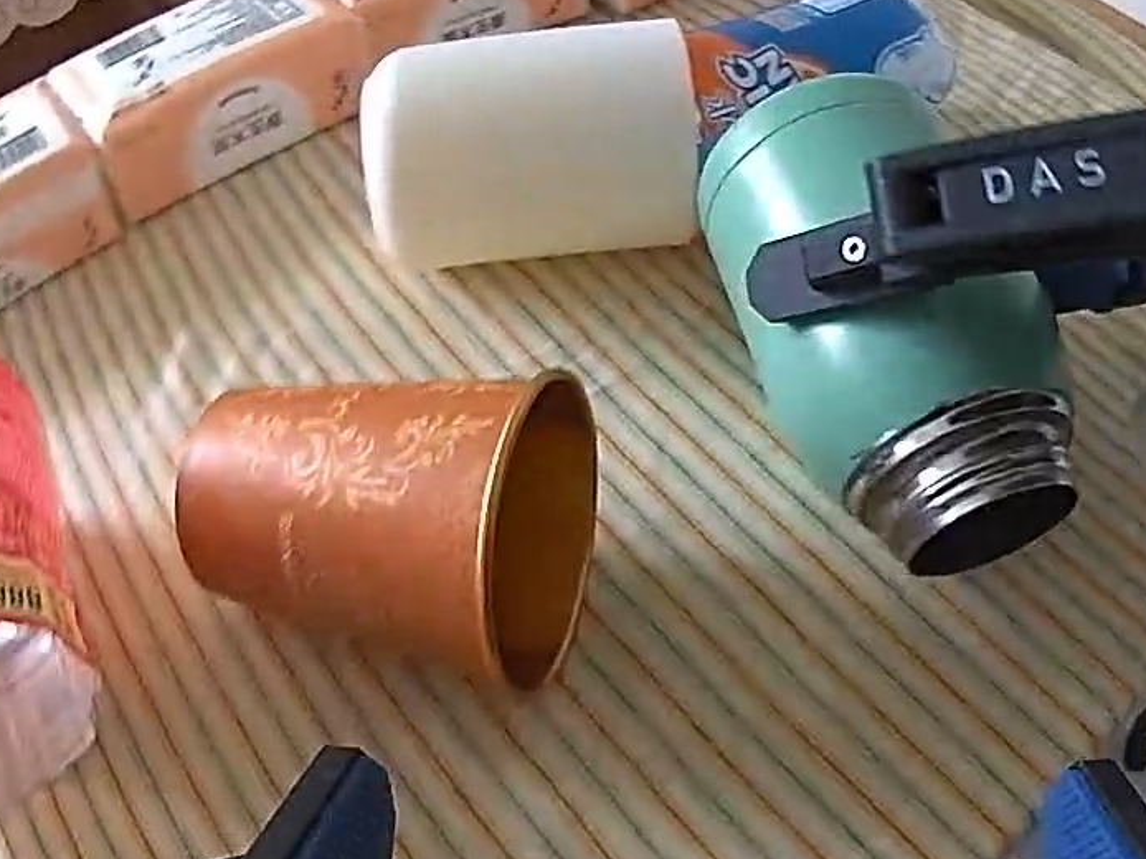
(1) Turn this picture upside down. Is the green cup at (x=905, y=372) then on the left or right of the orange metal cup at (x=405, y=507)?
a) right
b) left
Solution: b
(2) Cutting the photo along a vertical line between the white cup at (x=537, y=169) and the green cup at (x=905, y=372), which half, left or right, would the green cup at (x=905, y=372) end up in?
a) right
b) left
Solution: a
